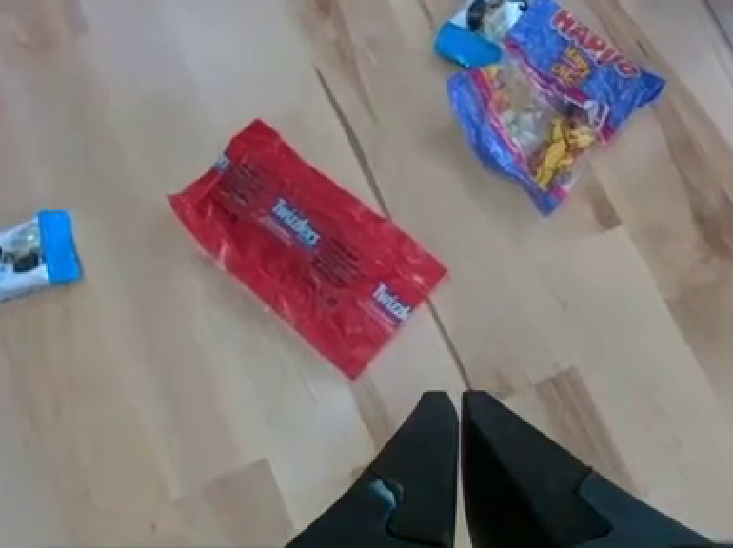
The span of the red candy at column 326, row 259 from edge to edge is 5.7 cm.
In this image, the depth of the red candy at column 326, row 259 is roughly 25.9 cm.
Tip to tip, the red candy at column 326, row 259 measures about 10.8 cm.
